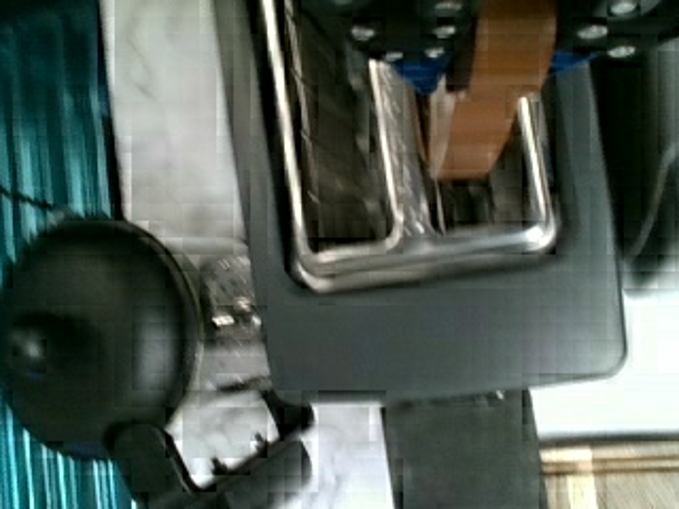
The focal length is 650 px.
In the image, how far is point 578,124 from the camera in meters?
0.222

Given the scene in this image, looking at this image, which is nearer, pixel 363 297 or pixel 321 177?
pixel 363 297

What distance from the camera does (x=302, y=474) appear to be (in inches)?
13.47

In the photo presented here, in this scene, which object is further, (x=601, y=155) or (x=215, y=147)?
(x=215, y=147)

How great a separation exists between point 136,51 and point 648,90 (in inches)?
15.21

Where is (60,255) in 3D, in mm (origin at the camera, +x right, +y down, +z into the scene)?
(-112, 0, 264)

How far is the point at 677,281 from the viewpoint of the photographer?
267 millimetres

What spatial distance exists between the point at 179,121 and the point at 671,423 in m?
0.373

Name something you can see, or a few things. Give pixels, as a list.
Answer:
- toast (486, 136)

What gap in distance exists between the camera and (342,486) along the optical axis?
1.414 ft

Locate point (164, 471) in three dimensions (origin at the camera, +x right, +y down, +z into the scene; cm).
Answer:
(-6.8, 8.5, 25.6)

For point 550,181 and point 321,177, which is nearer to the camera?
point 550,181

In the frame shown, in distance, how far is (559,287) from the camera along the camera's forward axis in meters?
0.224

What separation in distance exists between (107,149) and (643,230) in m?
0.394

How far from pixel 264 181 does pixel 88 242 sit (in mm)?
76

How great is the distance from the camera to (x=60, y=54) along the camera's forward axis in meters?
0.513

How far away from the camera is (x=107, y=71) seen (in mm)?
500

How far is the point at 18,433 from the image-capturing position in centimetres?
51.6
